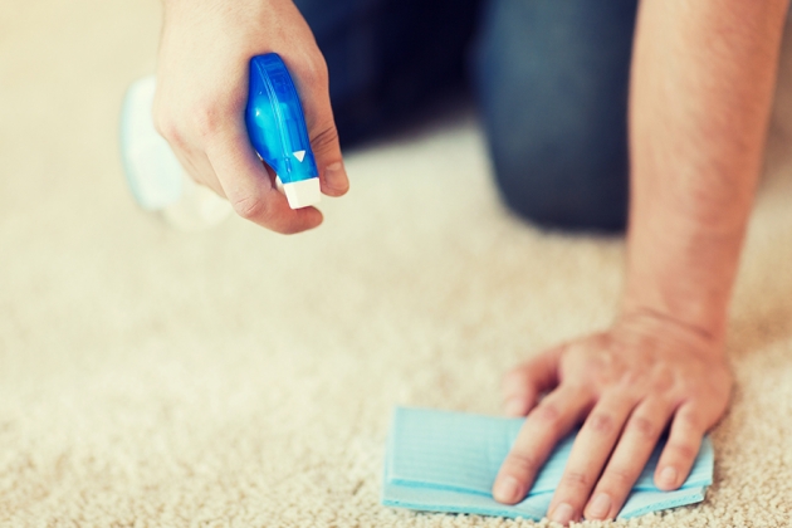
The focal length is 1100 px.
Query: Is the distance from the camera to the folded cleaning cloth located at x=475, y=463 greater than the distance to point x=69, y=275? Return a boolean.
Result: False
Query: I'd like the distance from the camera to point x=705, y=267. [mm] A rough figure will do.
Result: 657 millimeters.
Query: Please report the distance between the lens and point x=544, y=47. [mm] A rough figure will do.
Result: 851 millimeters.
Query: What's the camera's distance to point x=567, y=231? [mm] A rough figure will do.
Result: 852 millimeters.
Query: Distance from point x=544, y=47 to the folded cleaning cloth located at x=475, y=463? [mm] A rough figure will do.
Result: 375 millimeters.
